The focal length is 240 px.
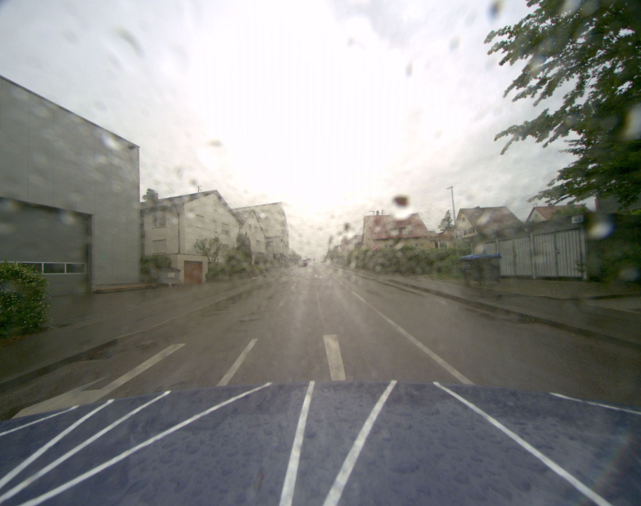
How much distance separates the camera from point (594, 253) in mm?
8268

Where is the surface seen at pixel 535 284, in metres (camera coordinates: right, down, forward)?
(8.48, 1.26, 9.81)

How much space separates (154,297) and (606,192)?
1798 cm

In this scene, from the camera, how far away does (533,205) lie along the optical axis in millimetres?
7828

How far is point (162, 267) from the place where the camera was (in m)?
19.4

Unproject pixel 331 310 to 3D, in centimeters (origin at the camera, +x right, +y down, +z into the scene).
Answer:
(34, 188, 783)

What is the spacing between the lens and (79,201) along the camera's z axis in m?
14.2

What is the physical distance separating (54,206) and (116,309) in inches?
379

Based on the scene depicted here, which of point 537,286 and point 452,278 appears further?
point 452,278

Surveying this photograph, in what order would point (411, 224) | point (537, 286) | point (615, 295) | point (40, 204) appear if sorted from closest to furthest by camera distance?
point (615, 295)
point (537, 286)
point (40, 204)
point (411, 224)

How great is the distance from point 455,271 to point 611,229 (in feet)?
23.0

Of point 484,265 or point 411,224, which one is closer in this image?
point 484,265

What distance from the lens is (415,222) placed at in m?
46.4

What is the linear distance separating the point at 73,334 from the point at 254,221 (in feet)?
142

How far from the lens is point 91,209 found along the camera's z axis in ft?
48.6

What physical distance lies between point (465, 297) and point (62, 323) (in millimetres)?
12898

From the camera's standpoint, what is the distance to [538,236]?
982 centimetres

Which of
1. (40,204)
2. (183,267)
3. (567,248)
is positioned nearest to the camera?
(567,248)

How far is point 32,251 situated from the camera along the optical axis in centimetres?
1235

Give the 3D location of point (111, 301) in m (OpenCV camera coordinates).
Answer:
(-9.94, 2.30, 11.05)

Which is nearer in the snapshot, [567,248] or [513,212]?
[567,248]

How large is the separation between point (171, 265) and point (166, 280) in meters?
2.40

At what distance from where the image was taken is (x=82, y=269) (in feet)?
53.5
